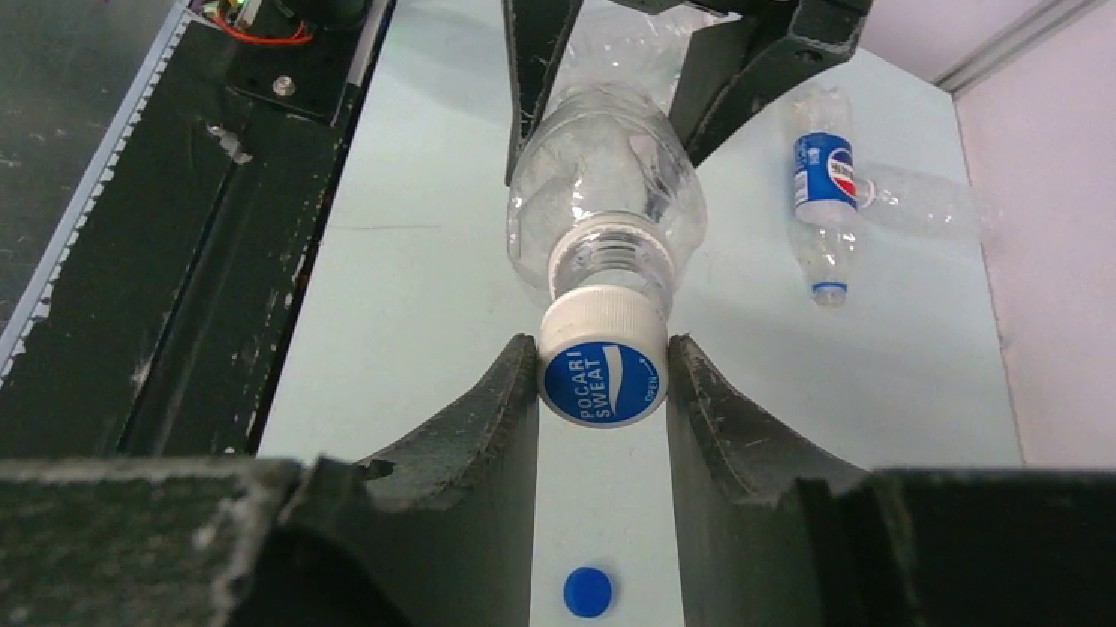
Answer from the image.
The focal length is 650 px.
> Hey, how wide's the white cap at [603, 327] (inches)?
~1.0 in
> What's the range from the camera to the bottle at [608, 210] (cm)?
~16.5 cm
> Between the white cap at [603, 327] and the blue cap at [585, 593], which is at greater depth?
the blue cap
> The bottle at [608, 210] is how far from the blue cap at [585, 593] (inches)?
~13.2 in
